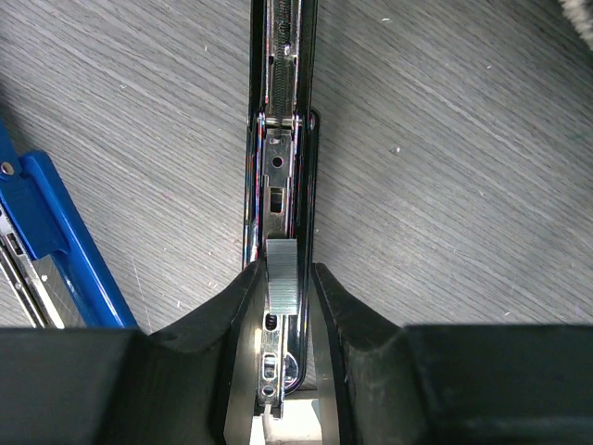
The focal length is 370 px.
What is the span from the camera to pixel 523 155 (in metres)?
0.163

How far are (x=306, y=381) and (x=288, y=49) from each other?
16.9 centimetres

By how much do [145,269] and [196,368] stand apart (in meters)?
0.158

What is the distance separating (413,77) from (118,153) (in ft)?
0.462

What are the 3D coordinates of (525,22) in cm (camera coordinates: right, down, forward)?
(9.6, -8.3, 14.7)

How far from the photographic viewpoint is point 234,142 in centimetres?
16.9

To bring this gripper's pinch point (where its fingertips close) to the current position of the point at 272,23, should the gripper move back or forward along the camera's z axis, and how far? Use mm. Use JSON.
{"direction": "back", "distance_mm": 18}

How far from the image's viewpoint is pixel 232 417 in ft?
0.238

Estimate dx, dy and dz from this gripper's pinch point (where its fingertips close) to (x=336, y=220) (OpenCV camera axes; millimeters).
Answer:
(24, -21, 28)

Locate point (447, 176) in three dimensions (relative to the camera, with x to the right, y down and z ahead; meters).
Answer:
(0.072, -0.023, 0.168)

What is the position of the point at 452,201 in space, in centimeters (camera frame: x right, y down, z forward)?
(7.6, -1.2, 17.1)

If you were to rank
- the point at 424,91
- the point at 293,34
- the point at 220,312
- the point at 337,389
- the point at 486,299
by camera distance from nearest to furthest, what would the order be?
1. the point at 337,389
2. the point at 220,312
3. the point at 293,34
4. the point at 424,91
5. the point at 486,299

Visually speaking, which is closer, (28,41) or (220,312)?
(220,312)

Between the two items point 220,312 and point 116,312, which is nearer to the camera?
point 220,312

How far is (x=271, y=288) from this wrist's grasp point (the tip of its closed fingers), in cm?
1.0

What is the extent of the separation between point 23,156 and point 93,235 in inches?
1.90

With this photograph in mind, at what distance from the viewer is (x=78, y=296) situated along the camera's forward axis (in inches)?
7.21

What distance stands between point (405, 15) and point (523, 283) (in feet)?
0.454

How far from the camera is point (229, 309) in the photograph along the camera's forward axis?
0.094 meters

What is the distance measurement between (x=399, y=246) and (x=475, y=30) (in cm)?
9.8

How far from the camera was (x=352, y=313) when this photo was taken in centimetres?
9.0

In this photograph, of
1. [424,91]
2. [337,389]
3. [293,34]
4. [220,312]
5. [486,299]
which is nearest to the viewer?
[337,389]

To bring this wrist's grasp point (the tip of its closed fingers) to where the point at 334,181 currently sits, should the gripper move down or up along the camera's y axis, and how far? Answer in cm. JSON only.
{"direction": "up", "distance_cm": 3.9}

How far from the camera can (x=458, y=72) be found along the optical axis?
15.5cm

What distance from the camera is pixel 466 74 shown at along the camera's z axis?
15.5 centimetres

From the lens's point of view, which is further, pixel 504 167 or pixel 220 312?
pixel 504 167

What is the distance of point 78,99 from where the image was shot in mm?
168
